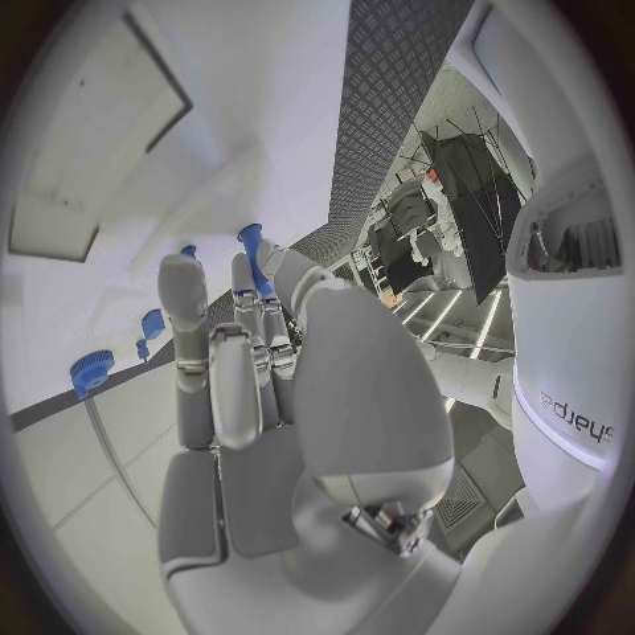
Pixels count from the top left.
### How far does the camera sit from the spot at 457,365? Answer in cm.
34.4 cm.

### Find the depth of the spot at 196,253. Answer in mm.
112 mm.

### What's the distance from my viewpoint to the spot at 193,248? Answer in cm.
10.3 cm.

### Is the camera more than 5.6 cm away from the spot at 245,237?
Yes.

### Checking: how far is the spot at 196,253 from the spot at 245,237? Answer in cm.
3.9 cm.

